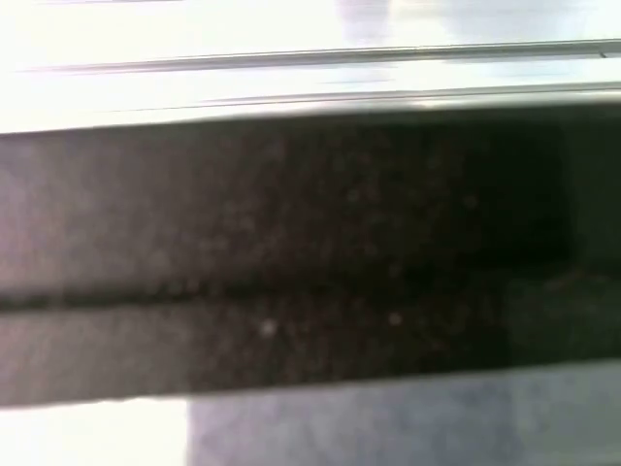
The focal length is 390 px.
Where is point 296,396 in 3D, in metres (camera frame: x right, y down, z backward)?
(-0.006, 0.061, -0.148)

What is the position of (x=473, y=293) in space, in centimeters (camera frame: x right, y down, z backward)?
(6.5, 2.2, -15.4)

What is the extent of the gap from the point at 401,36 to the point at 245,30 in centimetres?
8.0

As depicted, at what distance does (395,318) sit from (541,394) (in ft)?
0.227

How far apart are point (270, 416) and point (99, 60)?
18.6 cm

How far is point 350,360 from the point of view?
151 millimetres

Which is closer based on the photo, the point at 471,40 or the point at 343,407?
the point at 343,407

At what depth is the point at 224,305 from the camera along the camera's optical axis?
0.151 m

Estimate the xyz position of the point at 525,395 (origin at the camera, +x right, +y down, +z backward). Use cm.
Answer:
(8.8, 6.5, -15.6)

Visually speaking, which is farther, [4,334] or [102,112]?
[102,112]

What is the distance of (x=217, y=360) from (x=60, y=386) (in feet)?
0.199

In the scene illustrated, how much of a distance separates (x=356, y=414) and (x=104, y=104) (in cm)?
18.4

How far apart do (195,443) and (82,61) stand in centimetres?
18.6

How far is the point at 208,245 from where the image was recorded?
14.7 centimetres

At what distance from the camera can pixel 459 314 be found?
0.153m

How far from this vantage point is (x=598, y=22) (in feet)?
0.654

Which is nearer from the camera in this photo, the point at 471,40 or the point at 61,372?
the point at 61,372

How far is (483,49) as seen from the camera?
0.645 feet

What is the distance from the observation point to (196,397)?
14.7cm

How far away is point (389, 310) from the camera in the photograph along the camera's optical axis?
0.153 metres

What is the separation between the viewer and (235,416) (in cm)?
14.9
